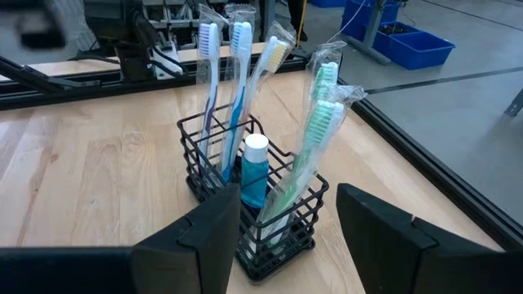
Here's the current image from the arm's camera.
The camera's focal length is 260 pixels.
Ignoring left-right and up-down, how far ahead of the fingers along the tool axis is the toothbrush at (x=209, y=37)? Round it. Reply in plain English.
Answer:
For the fingertips to be even with the toothbrush at (x=209, y=37), the arm must advance 0.15 m.
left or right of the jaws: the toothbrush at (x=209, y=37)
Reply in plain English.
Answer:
To grasp the toothbrush at (x=209, y=37), the jaws have to slide left.
